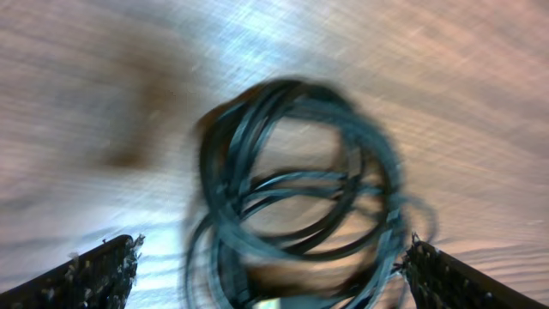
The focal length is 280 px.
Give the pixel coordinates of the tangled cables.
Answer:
(218, 163)

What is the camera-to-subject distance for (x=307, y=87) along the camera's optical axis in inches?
5.49

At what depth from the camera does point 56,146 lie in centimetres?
11.6

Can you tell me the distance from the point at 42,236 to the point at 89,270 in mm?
74

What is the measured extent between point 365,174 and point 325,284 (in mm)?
75

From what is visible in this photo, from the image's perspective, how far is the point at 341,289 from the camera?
0.600 ft

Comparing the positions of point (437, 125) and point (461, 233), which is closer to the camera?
point (437, 125)

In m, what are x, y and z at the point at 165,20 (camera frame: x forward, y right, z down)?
(0.116, -0.046, -0.057)

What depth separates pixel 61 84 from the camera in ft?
0.36

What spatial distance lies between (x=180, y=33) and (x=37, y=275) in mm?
127

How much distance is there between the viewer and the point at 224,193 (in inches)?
5.34

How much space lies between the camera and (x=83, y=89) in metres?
0.11

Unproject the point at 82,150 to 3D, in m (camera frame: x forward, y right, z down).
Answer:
(0.119, -0.083, -0.002)

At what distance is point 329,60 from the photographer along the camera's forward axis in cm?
14.2

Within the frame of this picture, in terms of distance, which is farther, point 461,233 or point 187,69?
point 461,233

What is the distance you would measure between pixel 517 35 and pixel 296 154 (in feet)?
0.53

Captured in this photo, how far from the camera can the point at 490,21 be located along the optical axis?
0.17 m

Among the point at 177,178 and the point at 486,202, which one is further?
the point at 486,202
